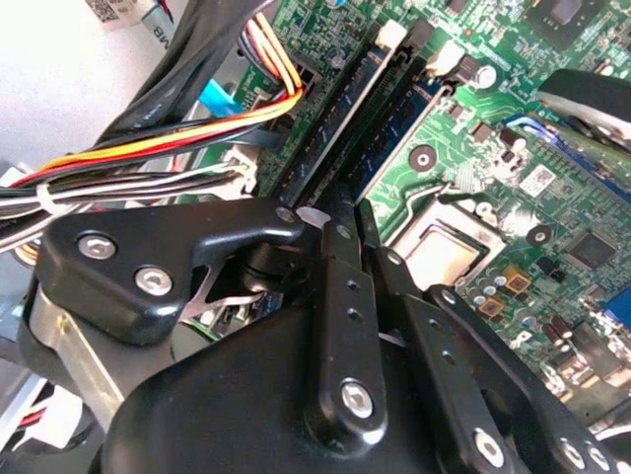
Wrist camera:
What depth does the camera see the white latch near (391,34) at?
12.1 cm
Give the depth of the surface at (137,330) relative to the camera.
6.9 cm
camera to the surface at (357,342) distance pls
7.8 cm
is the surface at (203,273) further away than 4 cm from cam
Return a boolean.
True
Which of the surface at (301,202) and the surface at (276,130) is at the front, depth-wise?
The surface at (276,130)
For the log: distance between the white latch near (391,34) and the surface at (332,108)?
3.3 cm
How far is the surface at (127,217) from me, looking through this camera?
8.4 cm
